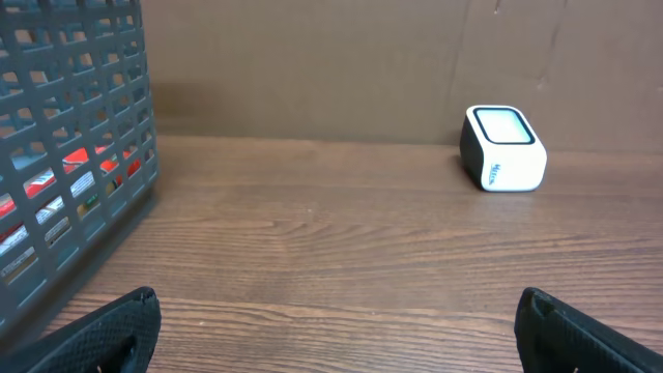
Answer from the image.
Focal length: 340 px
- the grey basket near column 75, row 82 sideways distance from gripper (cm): left 19.9
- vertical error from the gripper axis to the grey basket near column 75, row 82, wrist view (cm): up 3.2
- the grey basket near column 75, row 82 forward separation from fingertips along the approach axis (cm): 19.6
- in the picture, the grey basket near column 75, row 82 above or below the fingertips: above
